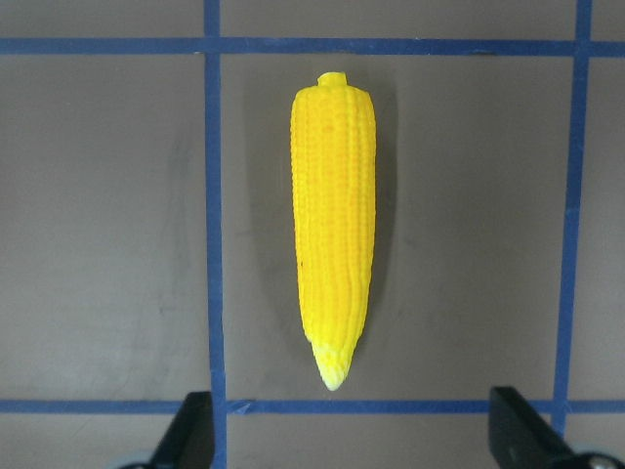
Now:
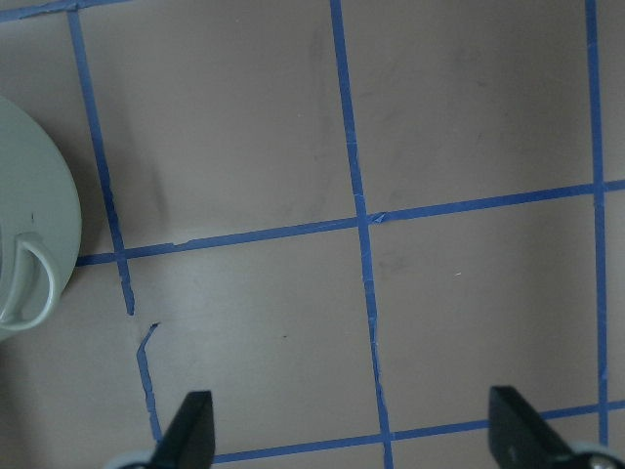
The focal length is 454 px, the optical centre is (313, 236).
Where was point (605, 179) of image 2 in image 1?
[570, 397]
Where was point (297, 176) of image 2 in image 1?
[131, 333]
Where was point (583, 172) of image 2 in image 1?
[540, 385]
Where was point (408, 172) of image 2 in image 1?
[292, 350]
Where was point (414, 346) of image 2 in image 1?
out of view
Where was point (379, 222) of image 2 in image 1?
[242, 413]
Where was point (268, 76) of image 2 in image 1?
[104, 189]
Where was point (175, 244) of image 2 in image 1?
out of view
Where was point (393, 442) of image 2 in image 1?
out of view
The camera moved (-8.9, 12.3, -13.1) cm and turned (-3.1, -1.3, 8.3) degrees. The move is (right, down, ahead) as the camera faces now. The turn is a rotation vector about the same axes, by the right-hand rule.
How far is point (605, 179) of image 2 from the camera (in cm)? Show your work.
Same point in image 1: (570, 397)
Lens distortion: small
With the camera's turn undone = (570, 397) rotated by (3.1, 1.3, -8.3) degrees = (599, 333)
Disparity in y = 333 − 179 = 154 px
Pixels from centre = 333 − 236 = 97 px
Depth = (focal length × move down − pixels from centre × move ahead) / disparity = (454 × 12.3 − 97 × (-13.1)) / 154 = (5584.2 − (-1270.7)) / 154 = 6854.9 / 154 = 44.5 cm
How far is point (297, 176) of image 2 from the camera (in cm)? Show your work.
Same point in image 1: (131, 333)
Lens distortion: small
With the camera's turn undone = (131, 333) rotated by (3.1, 1.3, -8.3) degrees = (159, 331)
Disparity in y = 331 − 176 = 155 px
Pixels from centre = 331 − 236 = 95 px
Depth = (focal length × move down − pixels from centre × move ahead) / disparity = (454 × 12.3 − 95 × (-13.1)) / 155 = (5584.2 − (-1244.5)) / 155 = 6828.7 / 155 = 44.1 cm
